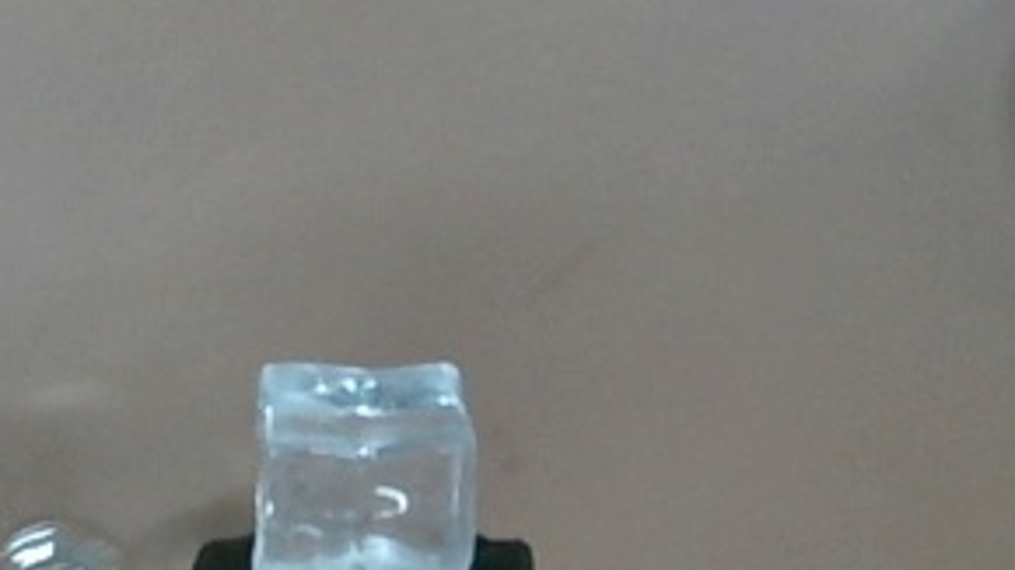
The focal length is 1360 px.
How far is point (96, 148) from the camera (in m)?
0.595
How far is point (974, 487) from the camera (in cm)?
57.8
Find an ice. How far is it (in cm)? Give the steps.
Position in the image: (369, 445)
Edges: (260, 487), (474, 487)
Span in the image = 474 − 260 = 214 px
Actual span ≈ 2.7 cm
Distance from the camera = focal length × actual span / span in the image = 1360 × 2.7 / 214 = 17.2 cm
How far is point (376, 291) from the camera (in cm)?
59.1
